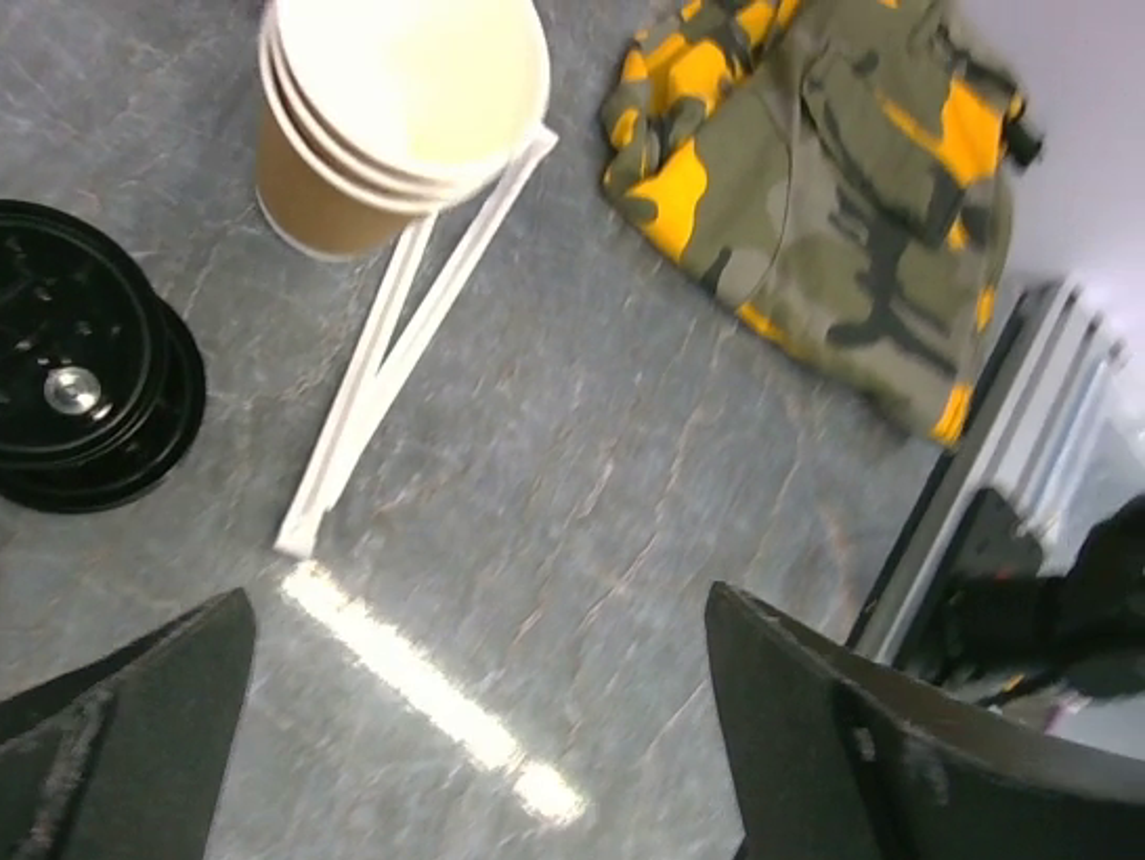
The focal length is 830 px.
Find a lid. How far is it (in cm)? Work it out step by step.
Position in the image: (15, 334)
Endpoints: (16, 202), (16, 466)
Apparent size = 466 − 202 = 264 px
Actual size ≈ 8.9 cm
Depth = focal length × actual size / apparent size = 830 × 8.9 / 264 = 28.0 cm
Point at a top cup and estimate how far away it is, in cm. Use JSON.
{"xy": [428, 84], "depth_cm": 27.2}
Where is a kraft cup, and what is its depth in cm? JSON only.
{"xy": [332, 219], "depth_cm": 29.8}
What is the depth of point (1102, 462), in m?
0.613
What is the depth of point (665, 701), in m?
0.417
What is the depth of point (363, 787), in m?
0.346
